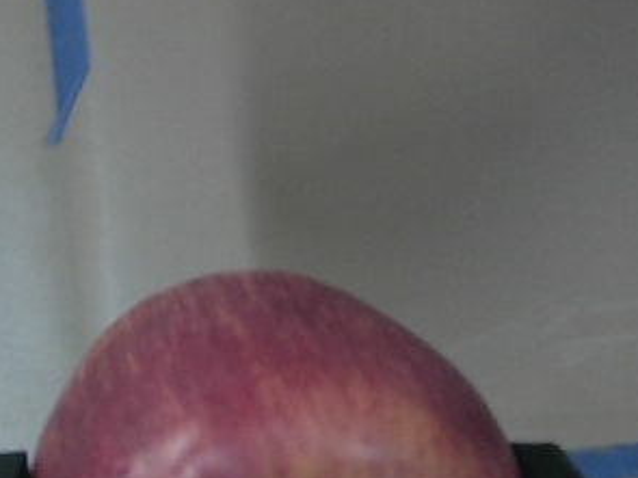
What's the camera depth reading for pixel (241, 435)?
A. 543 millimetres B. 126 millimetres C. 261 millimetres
B. 126 millimetres

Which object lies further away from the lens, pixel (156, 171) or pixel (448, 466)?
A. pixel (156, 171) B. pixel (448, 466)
A. pixel (156, 171)

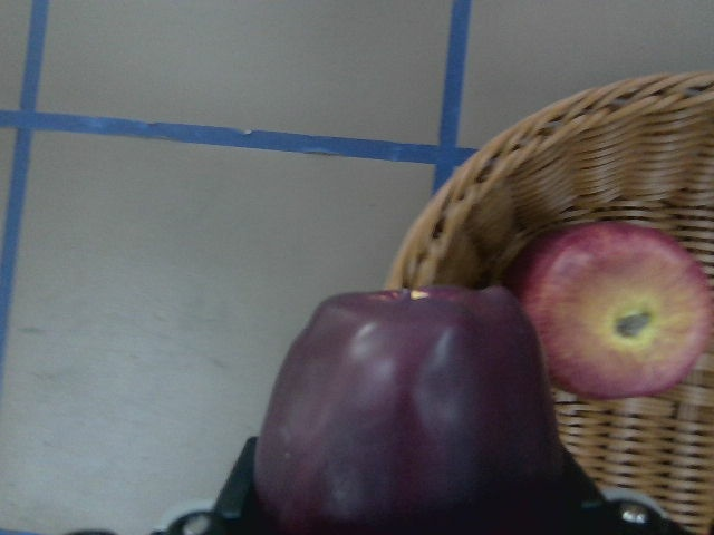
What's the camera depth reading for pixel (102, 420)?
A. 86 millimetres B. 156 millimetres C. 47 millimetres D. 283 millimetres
D. 283 millimetres

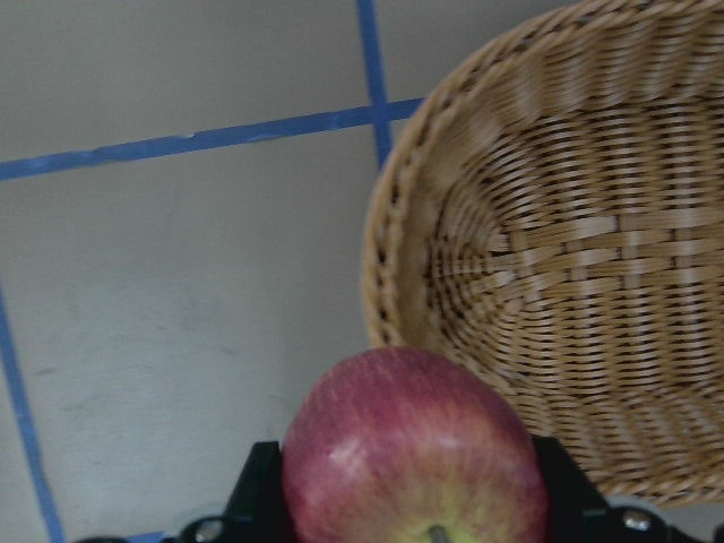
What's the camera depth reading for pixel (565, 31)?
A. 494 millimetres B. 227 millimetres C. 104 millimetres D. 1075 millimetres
B. 227 millimetres

